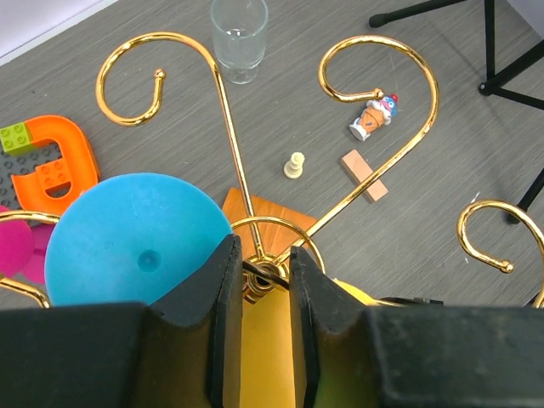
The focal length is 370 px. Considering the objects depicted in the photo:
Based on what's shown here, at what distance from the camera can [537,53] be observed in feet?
1.545

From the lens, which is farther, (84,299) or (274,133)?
(274,133)

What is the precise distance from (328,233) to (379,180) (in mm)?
107

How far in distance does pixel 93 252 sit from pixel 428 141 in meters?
0.504

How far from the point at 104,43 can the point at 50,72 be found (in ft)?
0.276

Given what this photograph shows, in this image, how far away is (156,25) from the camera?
0.542 metres

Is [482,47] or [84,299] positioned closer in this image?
[84,299]

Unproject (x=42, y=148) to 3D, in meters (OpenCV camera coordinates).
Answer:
(-0.298, -0.072, 0.478)

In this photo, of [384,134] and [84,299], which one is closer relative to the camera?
[84,299]

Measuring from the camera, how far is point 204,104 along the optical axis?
1.712 ft

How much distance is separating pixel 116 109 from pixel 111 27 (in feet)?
0.425

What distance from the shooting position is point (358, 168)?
50.3 cm

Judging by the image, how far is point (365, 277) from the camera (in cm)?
48.8

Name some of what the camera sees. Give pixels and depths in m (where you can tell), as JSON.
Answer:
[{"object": "wooden block", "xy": [364, 175]}, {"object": "chess pawn", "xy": [295, 165], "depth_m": 0.469}]

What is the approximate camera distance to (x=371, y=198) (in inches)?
19.83

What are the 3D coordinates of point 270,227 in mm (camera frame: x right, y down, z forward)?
(-1, 30, 471)

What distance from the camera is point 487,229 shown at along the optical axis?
1.686 feet

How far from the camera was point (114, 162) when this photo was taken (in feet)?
1.625
